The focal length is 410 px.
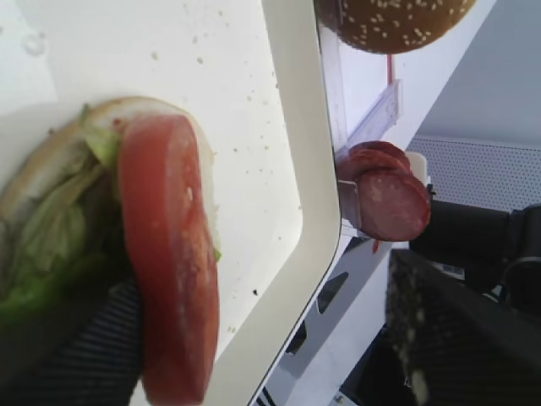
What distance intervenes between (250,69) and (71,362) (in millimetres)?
160

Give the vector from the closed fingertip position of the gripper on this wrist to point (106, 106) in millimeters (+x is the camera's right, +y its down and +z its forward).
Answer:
(-54, -52, 13)

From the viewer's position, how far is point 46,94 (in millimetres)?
123

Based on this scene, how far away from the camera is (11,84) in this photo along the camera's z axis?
0.115 m

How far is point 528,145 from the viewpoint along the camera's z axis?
1657 millimetres

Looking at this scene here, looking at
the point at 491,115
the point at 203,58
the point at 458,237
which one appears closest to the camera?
the point at 203,58

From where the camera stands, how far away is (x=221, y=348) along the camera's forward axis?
22.1 centimetres

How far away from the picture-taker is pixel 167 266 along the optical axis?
0.101 m

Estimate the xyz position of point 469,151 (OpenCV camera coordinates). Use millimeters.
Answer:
(825, -129, 1736)

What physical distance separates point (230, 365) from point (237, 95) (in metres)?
0.139

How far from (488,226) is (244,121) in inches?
12.74

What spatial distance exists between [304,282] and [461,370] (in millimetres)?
181

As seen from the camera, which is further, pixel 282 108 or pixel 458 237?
pixel 458 237

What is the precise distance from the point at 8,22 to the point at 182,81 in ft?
0.216

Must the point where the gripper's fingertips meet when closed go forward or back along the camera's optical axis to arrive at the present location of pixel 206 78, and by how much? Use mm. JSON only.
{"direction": "forward", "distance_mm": 58}

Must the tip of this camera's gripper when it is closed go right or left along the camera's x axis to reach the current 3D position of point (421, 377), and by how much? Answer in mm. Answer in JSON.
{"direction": "right", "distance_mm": 35}

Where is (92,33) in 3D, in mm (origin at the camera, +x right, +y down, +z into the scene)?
(-57, -47, 132)

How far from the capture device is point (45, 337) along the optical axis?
73 mm

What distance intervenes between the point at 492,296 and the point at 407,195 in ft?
0.849

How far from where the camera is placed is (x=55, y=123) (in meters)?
0.126

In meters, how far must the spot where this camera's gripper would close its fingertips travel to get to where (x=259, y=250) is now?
0.118

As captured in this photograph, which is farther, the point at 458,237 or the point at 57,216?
the point at 458,237

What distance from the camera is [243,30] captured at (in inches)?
7.66

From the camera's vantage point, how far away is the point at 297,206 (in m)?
0.270

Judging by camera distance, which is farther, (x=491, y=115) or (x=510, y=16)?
(x=491, y=115)

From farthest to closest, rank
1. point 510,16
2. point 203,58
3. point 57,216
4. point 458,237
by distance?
point 510,16, point 458,237, point 203,58, point 57,216

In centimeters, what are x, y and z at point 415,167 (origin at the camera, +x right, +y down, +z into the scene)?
(10.0, -1.1, 28.7)
